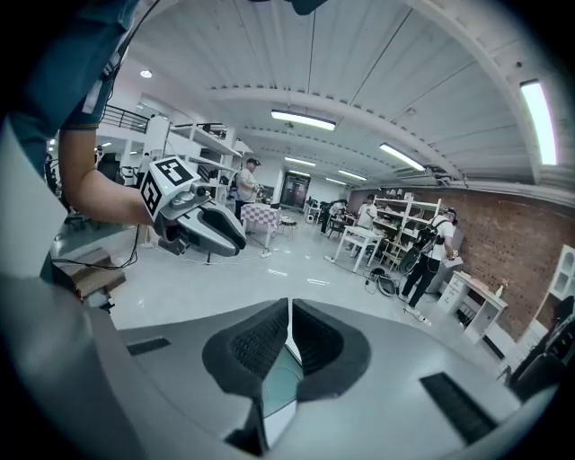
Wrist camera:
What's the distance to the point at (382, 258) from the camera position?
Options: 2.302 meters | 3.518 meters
3.518 meters
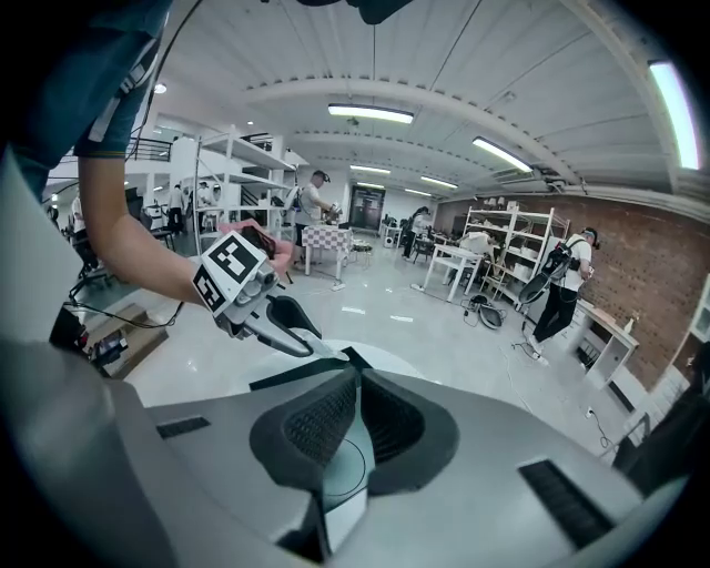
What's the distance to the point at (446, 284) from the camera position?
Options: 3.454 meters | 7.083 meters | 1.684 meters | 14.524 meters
3.454 meters
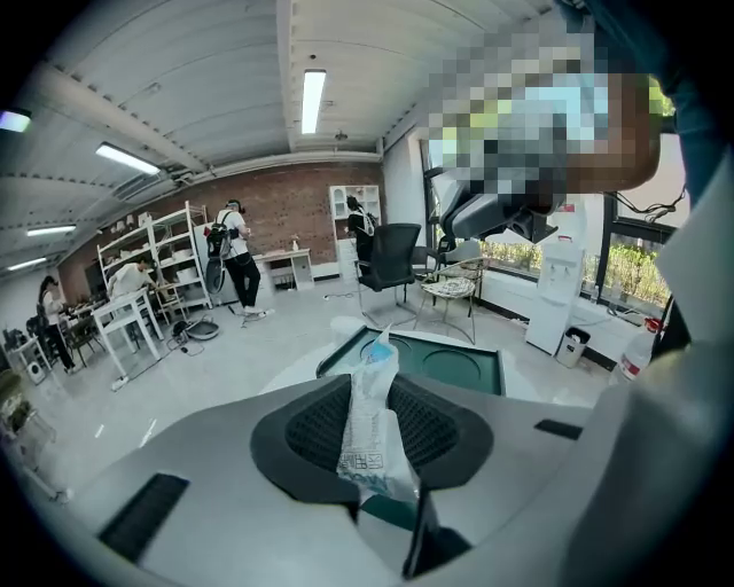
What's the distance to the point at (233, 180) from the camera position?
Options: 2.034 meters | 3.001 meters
3.001 meters
